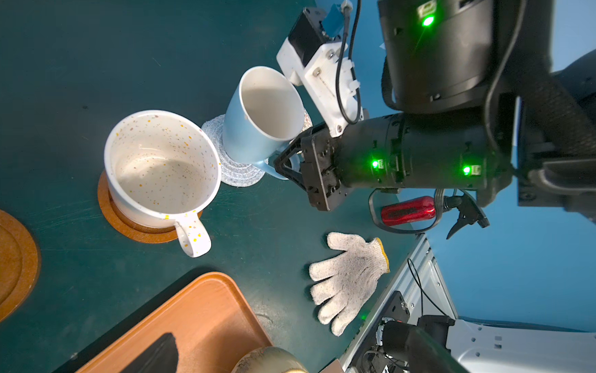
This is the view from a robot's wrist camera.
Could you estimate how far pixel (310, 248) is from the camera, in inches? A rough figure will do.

Approx. 16 in.

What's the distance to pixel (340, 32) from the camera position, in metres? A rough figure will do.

Approx. 0.20 m.

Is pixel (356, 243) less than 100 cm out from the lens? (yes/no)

Yes.

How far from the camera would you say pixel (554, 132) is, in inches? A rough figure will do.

Approx. 4 in.

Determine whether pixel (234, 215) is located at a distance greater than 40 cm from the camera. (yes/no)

No.

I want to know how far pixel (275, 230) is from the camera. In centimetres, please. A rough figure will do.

Approx. 36 cm.

